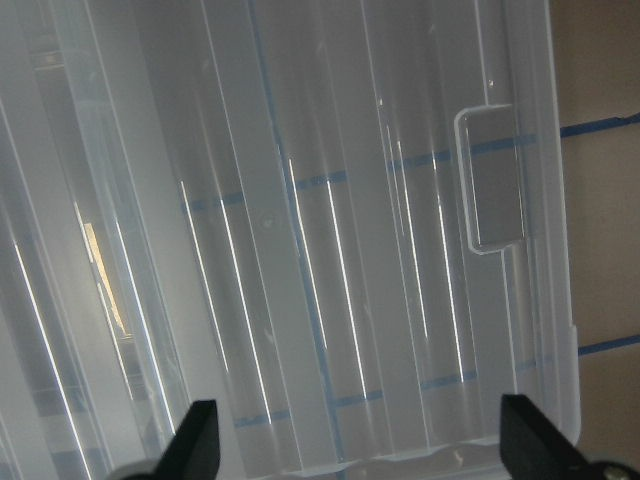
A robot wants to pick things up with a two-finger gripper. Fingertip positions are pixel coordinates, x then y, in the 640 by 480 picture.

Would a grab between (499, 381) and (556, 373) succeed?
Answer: No

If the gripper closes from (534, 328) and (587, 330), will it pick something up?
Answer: Yes

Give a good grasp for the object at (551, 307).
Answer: [[531, 347], [587, 339]]

